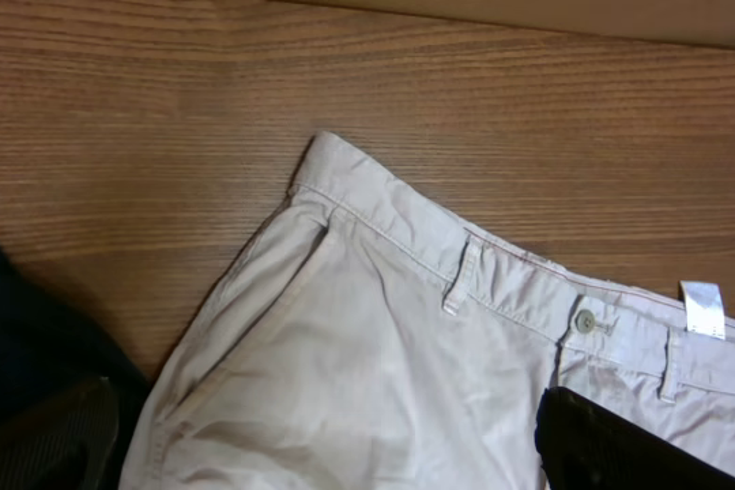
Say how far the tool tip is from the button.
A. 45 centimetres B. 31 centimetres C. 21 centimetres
B. 31 centimetres
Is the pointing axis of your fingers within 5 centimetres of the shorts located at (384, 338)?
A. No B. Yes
A. No
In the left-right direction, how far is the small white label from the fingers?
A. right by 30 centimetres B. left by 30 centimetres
A. right by 30 centimetres
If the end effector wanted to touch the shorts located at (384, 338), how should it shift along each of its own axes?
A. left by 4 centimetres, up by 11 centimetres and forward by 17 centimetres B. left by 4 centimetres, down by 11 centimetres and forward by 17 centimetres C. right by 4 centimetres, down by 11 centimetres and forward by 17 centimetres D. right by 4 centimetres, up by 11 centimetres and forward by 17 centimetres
C. right by 4 centimetres, down by 11 centimetres and forward by 17 centimetres
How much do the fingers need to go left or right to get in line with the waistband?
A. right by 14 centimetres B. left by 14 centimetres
A. right by 14 centimetres
